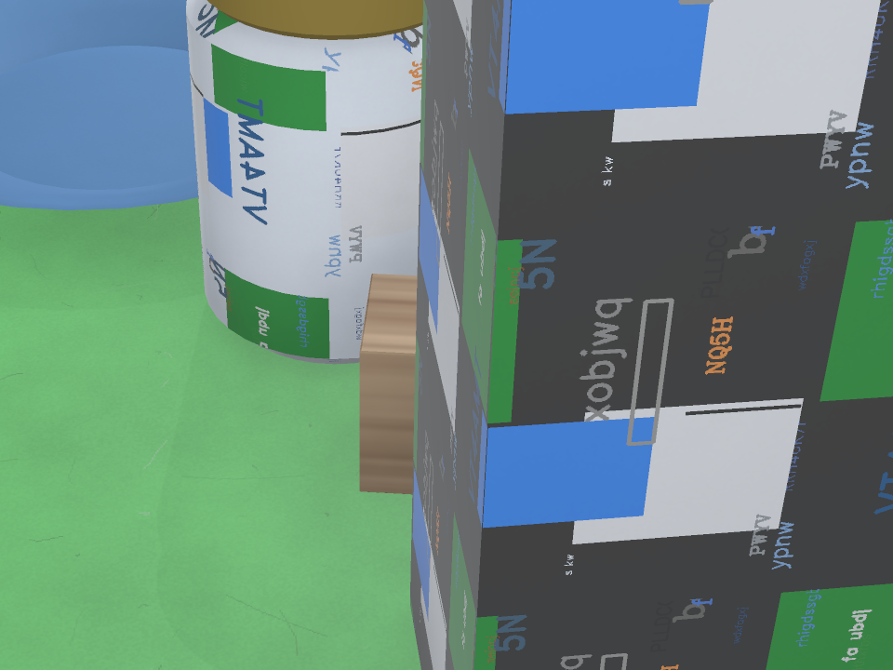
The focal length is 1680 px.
Can you tell me which is farther away, pixel <734, 88> or pixel <372, 230>? Pixel <372, 230>.
Need depth of pixel <501, 239> from the camera. Don't use digits. Twenty-one centimetres.
What distance separates pixel <195, 409> from the camera? Don't use digits. Thirty-nine centimetres.
I want to know how far pixel <755, 140> is from the camera. Don't use digits. Twenty centimetres.
Estimate how far from the lens pixel <719, 500> is. Don't use digits. Twenty-four centimetres.
